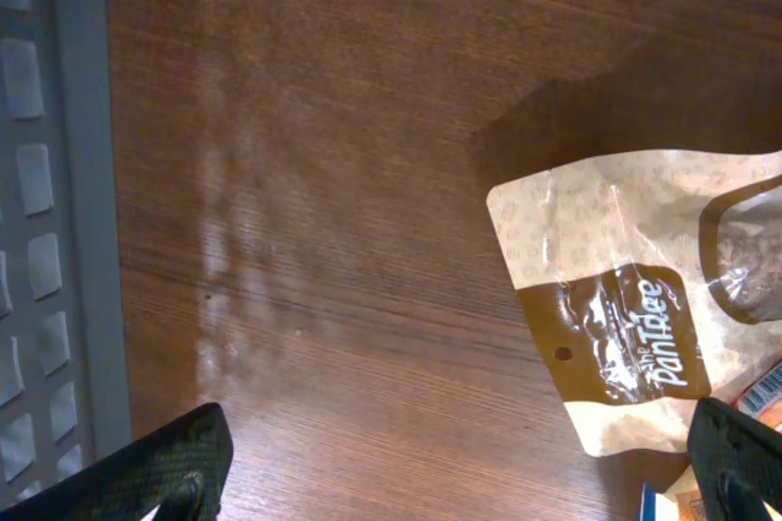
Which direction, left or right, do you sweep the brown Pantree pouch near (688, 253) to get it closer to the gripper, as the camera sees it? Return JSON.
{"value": "left"}
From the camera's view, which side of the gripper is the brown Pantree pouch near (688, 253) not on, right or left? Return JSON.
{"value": "left"}
